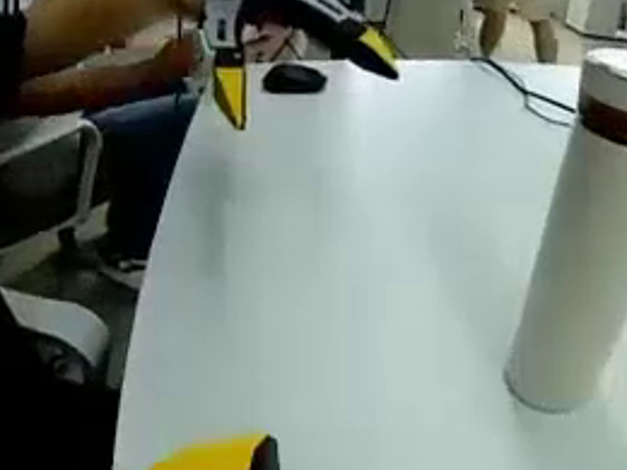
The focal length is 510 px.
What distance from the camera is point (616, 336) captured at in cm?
25.7

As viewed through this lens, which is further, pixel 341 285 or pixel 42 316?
pixel 42 316

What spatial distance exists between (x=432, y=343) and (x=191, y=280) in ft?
0.664

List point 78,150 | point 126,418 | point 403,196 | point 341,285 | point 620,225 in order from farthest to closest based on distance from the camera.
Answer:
point 78,150 → point 403,196 → point 341,285 → point 126,418 → point 620,225

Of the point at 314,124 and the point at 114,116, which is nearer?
the point at 314,124

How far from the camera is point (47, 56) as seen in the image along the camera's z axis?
1.557 ft

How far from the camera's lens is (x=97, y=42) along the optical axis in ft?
1.543

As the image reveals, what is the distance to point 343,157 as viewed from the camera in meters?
0.583

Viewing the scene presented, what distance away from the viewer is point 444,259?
433 millimetres

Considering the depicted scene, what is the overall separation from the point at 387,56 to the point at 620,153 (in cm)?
26.1

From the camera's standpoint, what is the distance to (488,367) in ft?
1.098

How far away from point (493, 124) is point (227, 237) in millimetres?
405

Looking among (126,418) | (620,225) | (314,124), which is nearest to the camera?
(620,225)

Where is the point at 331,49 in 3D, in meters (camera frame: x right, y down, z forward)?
(0.011, -0.159, 0.421)

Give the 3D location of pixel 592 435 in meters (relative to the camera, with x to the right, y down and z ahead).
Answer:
(0.173, 0.136, 0.278)

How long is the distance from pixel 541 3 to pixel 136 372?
268.3 cm

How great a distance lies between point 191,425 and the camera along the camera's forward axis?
310 mm

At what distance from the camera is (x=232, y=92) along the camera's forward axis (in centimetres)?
35.0

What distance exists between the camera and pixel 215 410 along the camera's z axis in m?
0.319

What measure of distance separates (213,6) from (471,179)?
12.94 inches

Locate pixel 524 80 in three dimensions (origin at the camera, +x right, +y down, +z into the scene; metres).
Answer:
(0.359, -0.272, 0.803)

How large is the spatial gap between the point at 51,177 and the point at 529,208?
928mm

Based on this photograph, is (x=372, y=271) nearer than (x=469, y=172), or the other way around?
(x=372, y=271)
